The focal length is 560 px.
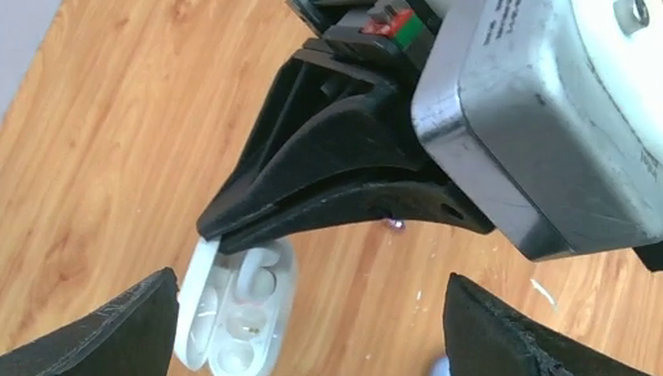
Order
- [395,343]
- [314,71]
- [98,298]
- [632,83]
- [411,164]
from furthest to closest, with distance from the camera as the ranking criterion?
[98,298] → [395,343] → [314,71] → [411,164] → [632,83]

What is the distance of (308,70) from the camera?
0.199 metres

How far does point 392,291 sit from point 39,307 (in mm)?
350

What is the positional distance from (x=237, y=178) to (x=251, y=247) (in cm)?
2.8

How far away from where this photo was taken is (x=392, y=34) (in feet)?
0.437

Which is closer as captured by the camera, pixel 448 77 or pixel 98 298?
pixel 448 77

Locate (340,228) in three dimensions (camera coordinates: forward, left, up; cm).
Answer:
(52.3, -0.8, -3.9)

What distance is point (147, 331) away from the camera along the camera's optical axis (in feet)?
0.388

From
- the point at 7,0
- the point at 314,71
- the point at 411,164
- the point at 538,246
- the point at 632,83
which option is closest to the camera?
the point at 632,83

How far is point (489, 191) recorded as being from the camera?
0.096 metres

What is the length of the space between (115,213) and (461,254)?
0.344 metres

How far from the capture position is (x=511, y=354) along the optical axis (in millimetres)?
98

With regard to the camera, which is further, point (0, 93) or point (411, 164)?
point (0, 93)

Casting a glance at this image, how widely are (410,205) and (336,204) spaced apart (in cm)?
2.7

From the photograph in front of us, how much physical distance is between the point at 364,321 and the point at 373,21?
38.4 centimetres

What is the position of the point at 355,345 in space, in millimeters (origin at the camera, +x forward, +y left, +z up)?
(489, -22, -140)

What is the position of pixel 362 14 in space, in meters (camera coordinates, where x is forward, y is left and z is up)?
(0.164, -0.009, 0.050)

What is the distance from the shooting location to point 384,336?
1.601ft

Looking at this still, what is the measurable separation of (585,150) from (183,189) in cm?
51.2

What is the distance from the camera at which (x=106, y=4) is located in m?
0.641

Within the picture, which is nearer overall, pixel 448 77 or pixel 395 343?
pixel 448 77

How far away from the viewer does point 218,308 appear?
216 mm

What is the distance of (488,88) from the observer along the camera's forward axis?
0.082 metres
